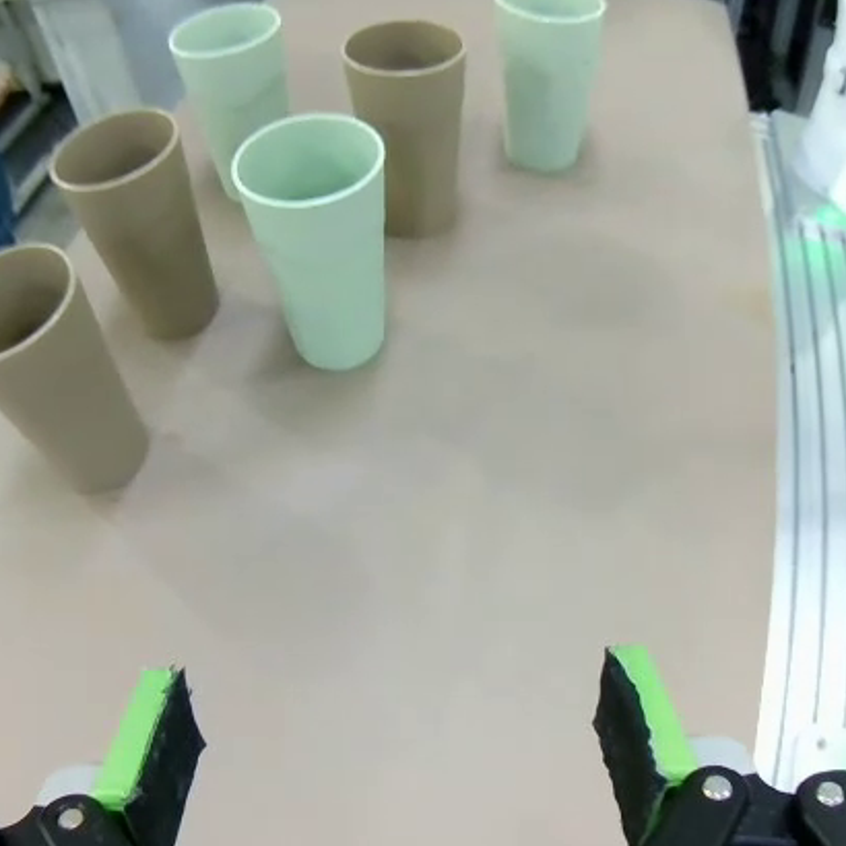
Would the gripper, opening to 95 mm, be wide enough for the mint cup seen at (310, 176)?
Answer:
yes
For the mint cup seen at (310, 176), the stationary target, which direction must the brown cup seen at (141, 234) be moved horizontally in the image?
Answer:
right
